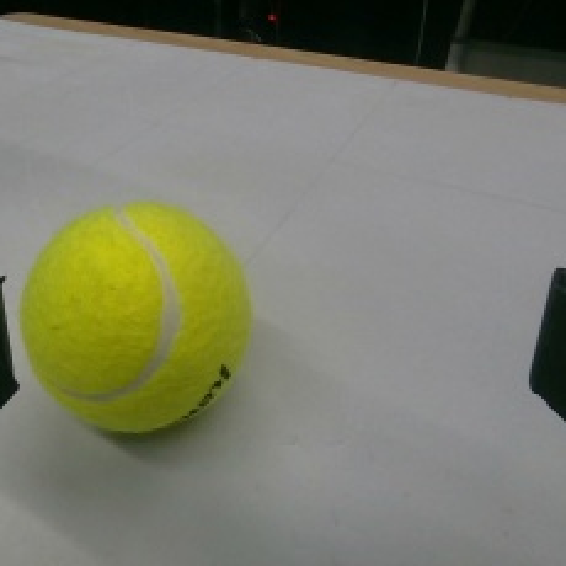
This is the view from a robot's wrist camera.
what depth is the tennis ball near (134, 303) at 0.129 meters
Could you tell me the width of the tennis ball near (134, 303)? 0.060 meters
